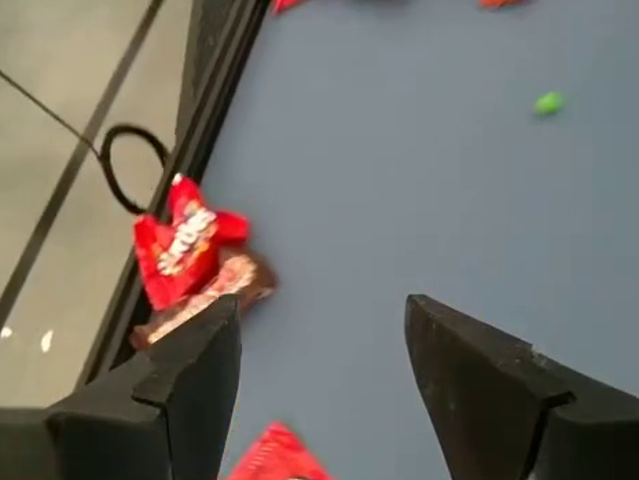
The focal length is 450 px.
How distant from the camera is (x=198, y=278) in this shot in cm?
25.8

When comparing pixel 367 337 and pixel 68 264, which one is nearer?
pixel 367 337

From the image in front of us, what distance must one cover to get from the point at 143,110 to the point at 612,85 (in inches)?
64.96

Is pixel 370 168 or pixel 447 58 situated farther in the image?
pixel 447 58

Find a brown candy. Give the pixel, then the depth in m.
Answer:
(241, 277), 0.252 m

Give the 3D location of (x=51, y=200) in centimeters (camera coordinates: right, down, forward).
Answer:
(-97.8, -14.5, 155.0)

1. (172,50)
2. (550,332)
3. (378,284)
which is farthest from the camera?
(172,50)

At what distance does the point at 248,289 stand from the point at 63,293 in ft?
4.448

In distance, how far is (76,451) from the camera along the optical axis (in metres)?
0.037

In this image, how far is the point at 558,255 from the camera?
0.240m

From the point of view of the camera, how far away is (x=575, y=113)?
27.2cm

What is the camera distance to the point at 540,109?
0.278 metres

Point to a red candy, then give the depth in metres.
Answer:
(278, 464), 0.219 metres

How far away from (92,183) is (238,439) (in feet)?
5.057

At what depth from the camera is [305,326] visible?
0.253 meters

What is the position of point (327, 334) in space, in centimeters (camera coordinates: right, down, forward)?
(0.4, 5.3, 24.8)

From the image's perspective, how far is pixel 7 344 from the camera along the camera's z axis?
4.342 feet

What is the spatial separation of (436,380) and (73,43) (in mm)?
2369

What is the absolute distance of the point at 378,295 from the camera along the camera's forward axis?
0.826ft
